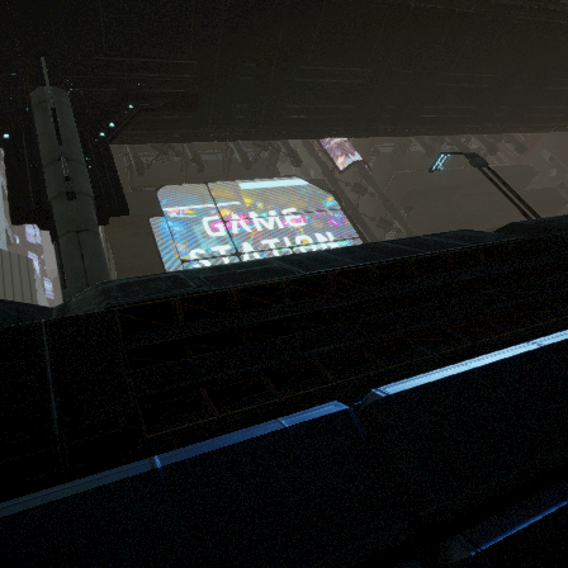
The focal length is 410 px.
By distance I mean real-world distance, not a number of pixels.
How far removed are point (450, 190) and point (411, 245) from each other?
24.0 meters

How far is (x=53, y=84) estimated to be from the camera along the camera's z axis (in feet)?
35.2

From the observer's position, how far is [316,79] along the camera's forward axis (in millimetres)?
13949

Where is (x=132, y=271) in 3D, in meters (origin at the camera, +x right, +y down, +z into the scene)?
(-6.25, -0.46, 16.38)

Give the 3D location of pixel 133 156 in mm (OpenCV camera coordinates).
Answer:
(-6647, -5535, 18025)

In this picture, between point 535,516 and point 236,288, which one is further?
point 236,288

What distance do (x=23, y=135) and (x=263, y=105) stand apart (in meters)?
7.49

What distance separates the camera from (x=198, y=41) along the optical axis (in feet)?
37.8

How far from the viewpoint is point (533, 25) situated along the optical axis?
16.1 m

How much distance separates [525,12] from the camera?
15.5 metres

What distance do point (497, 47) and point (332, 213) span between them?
8.81 m

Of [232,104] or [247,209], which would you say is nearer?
[232,104]

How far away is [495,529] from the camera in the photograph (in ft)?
7.44

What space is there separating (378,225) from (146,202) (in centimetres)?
1226

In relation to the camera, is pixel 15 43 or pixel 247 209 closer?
pixel 15 43

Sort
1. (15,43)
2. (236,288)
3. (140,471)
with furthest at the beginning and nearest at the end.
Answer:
1. (15,43)
2. (236,288)
3. (140,471)

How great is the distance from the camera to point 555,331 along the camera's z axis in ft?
13.4

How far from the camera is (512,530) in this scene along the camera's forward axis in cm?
225

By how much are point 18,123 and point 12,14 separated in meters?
2.60

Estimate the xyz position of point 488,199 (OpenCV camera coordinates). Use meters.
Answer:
(12.47, -5.04, 26.52)

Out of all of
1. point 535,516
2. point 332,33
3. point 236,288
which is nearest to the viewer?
point 535,516

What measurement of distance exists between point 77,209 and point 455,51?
568 inches

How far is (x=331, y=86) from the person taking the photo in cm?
1441
